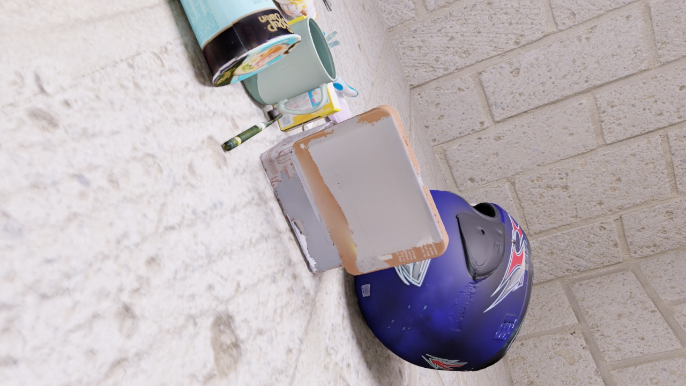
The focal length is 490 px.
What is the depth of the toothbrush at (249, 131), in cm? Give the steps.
Edges: (223, 150), (278, 111)
Real size parallel to the image plane ≈ 8.3 cm
Size in the image = √((278 − 223)² + (150 − 111)²) = 67 px
Distance = focal length × real size / size in the image = 490 × 8.3 / 67 = 60.7 cm
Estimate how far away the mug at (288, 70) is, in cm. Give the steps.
Edges: (242, 82), (329, 47)
Real size parallel to the image plane ≈ 12.1 cm
Size in the image = √((329 − 242)² + (82 − 47)²) = 94 px
Distance = focal length × real size / size in the image = 490 × 12.1 / 94 = 63.1 cm
